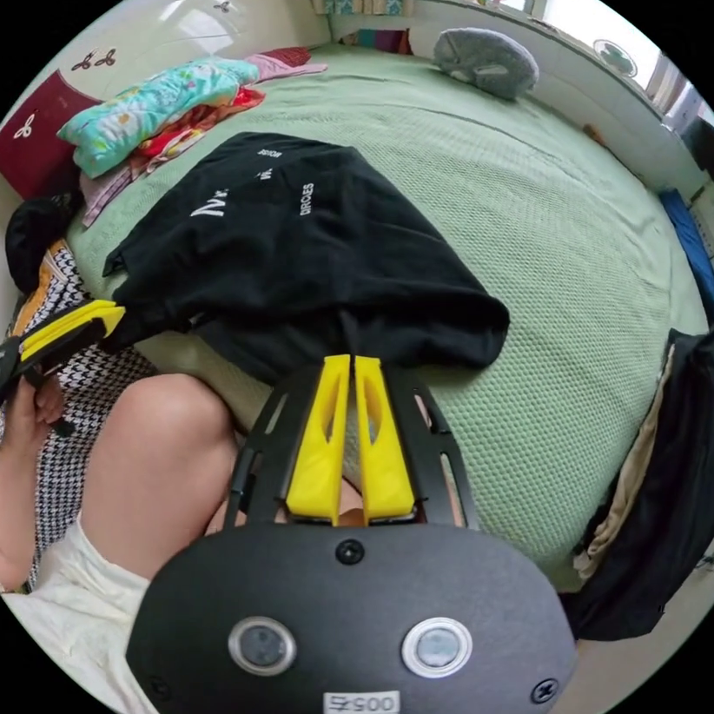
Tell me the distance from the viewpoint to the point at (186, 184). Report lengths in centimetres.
28.7 centimetres.
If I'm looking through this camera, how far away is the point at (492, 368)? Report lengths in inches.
9.3 inches.
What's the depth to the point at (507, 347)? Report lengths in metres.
0.241 metres.
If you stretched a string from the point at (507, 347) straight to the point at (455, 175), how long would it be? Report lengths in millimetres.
298 millimetres.
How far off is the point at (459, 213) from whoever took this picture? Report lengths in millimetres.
293 millimetres.
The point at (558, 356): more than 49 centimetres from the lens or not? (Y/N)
N.
